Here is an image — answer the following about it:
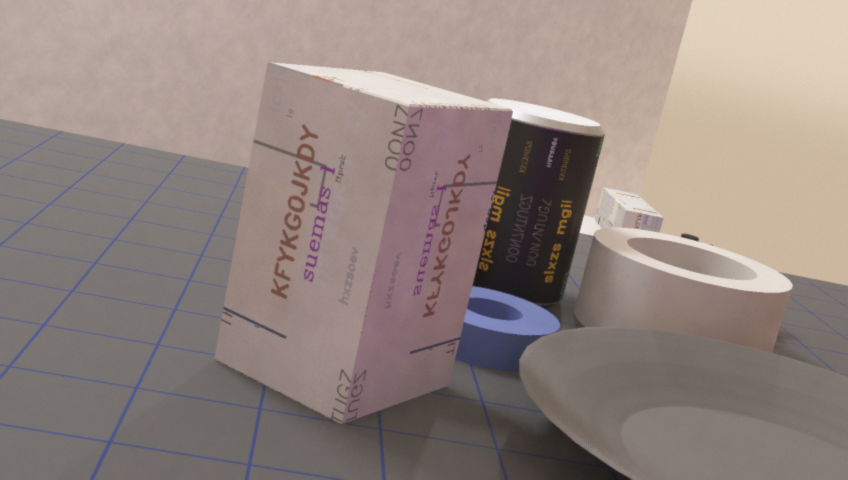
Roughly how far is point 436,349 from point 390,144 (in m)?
0.106

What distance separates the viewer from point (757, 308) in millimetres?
569

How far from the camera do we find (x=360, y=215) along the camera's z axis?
393mm

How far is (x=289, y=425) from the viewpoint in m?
0.396

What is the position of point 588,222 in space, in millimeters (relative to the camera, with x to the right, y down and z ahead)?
(327, -35, 2116)

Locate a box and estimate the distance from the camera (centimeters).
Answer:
[358, 237], 39.4 centimeters

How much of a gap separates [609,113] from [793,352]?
5.237m

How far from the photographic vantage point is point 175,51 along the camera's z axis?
407.9 cm

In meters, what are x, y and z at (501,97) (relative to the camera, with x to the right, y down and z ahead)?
(0.381, -0.701, 5.231)

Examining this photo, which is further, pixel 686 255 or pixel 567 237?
pixel 686 255

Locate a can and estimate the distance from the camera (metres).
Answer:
(538, 203), 0.595 metres

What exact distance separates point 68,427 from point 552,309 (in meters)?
0.333

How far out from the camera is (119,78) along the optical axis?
3974 millimetres

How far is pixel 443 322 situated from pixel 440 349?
0.013m

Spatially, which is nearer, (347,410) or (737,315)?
(347,410)

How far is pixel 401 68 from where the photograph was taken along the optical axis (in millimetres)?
4787

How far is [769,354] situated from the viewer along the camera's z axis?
0.541 metres

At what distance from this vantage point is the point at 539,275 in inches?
23.93

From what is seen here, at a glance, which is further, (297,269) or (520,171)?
(520,171)
